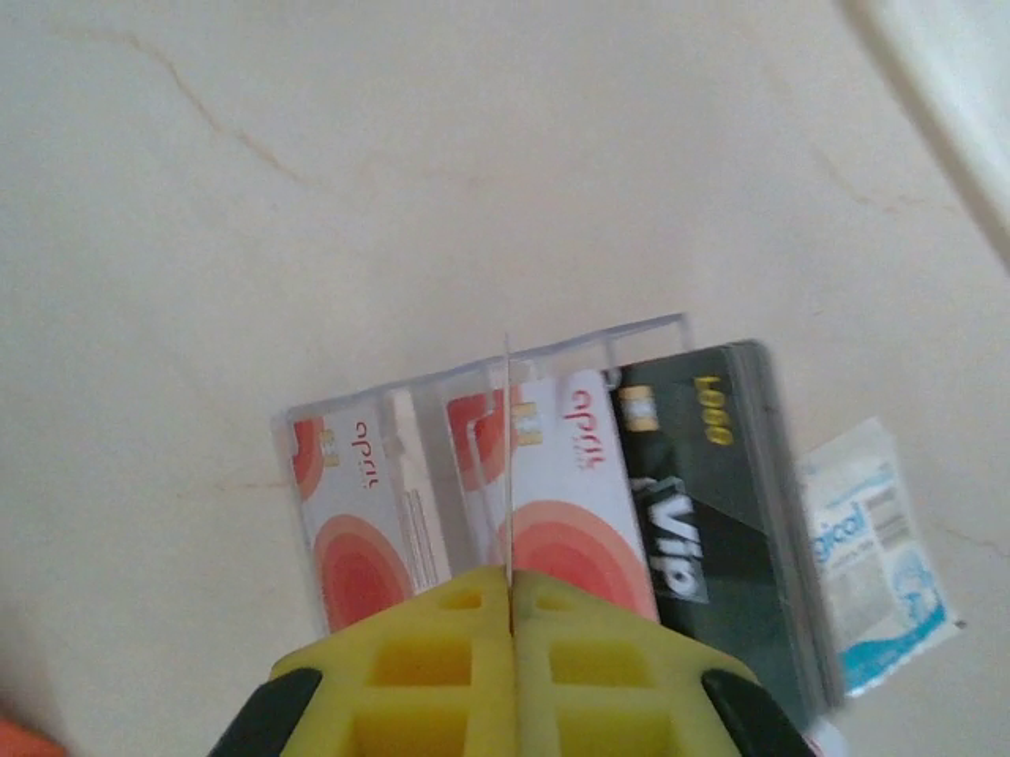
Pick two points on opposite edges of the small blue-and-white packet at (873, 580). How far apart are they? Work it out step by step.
Physical span ≈ 11.0 cm
Edge pixels: (822, 445), (905, 662)
Span in pixels = √((905 − 822)² + (662 − 445)²) = 232 px
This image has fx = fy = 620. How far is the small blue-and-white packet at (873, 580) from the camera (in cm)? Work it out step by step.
Depth = focal length × physical span ÷ span in pixels = 620 × 11.0 ÷ 232 = 29.4 cm
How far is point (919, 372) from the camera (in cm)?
31.1
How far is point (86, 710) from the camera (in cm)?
18.8
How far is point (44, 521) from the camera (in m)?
0.19
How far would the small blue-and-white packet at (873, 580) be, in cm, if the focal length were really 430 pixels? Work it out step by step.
Depth = focal length × physical span ÷ span in pixels = 430 × 11.0 ÷ 232 = 20.4 cm
